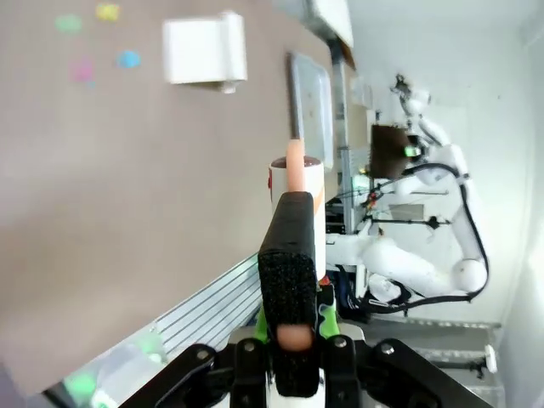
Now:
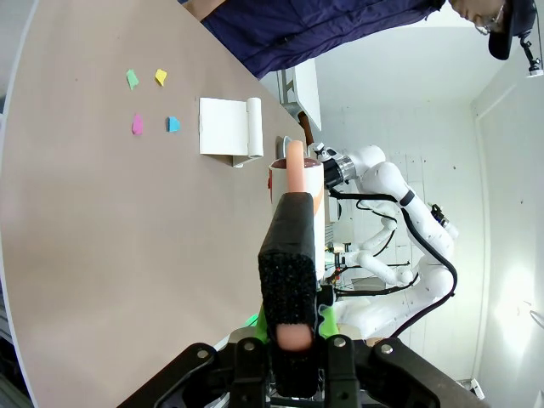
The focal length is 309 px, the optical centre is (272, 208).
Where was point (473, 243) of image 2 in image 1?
[515, 180]
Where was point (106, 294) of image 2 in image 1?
[55, 251]
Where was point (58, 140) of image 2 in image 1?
out of view
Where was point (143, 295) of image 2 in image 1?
[99, 247]
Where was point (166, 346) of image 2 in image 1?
[132, 296]
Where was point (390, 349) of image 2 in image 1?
on the gripper
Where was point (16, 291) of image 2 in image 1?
out of view
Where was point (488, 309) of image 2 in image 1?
[524, 253]
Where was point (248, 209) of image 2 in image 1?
[245, 139]
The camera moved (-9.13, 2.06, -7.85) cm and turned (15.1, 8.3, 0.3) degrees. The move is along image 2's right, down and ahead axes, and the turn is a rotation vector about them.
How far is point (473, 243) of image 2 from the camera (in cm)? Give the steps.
Match in image 1: (515, 180)
Lens distortion: too large to triangulate
Depth by eye ≈ 340.3 cm
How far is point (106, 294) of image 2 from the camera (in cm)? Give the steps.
Match in image 1: (55, 251)
Lens distortion: too large to triangulate
Depth by eye ≈ 29.9 cm
